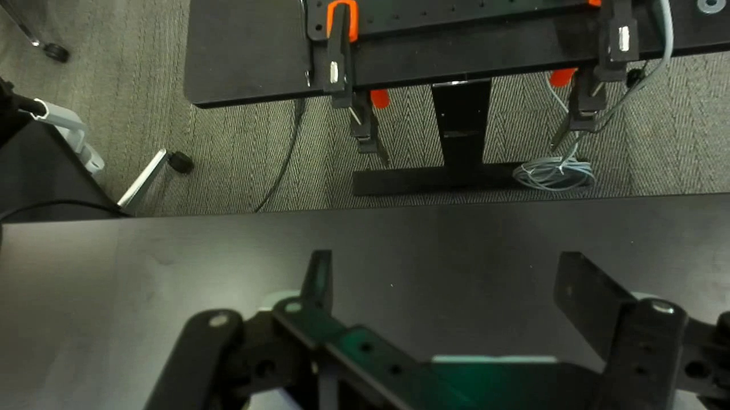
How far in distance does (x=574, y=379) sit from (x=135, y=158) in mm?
1687

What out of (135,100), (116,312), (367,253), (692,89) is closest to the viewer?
(367,253)

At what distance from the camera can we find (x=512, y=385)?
0.290 feet

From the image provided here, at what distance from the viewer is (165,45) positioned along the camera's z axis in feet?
5.140

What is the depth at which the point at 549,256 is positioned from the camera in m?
0.426

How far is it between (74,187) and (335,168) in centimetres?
67.4

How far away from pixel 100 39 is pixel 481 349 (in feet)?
6.177

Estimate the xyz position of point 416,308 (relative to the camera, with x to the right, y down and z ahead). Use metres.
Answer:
(0.053, 0.110, 0.452)

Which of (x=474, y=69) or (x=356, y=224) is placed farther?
(x=356, y=224)

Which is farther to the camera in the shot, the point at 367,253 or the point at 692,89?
the point at 692,89

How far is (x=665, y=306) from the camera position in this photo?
116mm

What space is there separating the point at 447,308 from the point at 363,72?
0.846 ft

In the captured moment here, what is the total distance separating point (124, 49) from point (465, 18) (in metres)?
1.667

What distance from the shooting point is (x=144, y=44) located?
5.231 feet

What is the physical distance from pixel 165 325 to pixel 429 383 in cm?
53.3

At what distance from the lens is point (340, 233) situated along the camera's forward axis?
0.485m

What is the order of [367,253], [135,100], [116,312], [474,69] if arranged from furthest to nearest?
[135,100], [116,312], [367,253], [474,69]

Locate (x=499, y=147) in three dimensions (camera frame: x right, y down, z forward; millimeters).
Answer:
(356, -160, 1130)

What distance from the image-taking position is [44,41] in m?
1.721

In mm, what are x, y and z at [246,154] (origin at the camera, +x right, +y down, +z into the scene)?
(-403, -178, 1400)

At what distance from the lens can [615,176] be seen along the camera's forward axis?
105.1 centimetres

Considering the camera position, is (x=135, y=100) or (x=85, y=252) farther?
(x=135, y=100)

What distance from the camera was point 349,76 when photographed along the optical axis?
0.373 metres
